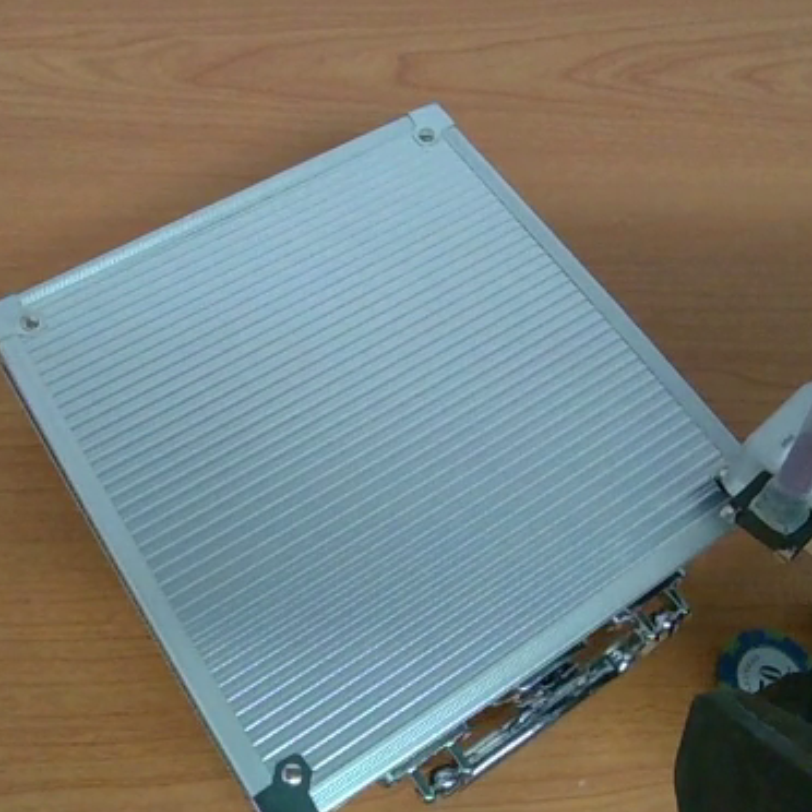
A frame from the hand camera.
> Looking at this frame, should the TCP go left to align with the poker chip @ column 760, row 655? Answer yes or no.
No.
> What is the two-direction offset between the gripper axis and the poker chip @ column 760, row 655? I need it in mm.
right: 183 / down: 144
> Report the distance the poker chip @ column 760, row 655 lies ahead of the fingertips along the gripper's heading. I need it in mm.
192
